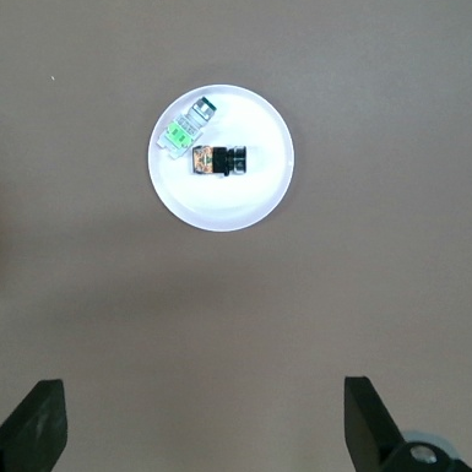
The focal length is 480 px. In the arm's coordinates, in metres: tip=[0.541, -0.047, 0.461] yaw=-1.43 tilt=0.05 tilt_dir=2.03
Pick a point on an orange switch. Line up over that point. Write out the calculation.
Orange switch: pixel (220, 161)
Going straight down, the gripper lands at: (241, 213)
Offset right in the image ≈ -0.026 m
Offset up in the image ≈ 0.068 m
Image right, in the arm's axes = (cos(yaw), sin(yaw)) = (cos(-1.43), sin(-1.43)) = (0.140, -0.990)
Image up, in the arm's axes = (-sin(yaw), cos(yaw)) = (0.990, 0.140)
Move = offset right × image right + offset up × image up = -0.026 × (0.140, -0.990) + 0.068 × (0.990, 0.140) = (0.064, 0.035) m
Goal = tip + move = (0.541, -0.047) + (0.064, 0.035) = (0.605, -0.012) m
Length of the move = √(0.064² + 0.035²) = 0.073 m
Lined up to begin with (within 0.02 m)? 0.073 ≥ 0.02, so no
